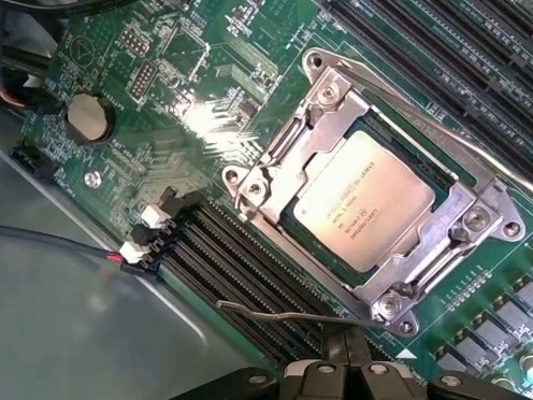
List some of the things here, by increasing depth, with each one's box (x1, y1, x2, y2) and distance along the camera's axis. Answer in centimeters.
metal CPU socket bracket: [222, 48, 525, 337]; 15.7 cm
cylindrical capacitor: [491, 377, 515, 391]; 16.7 cm

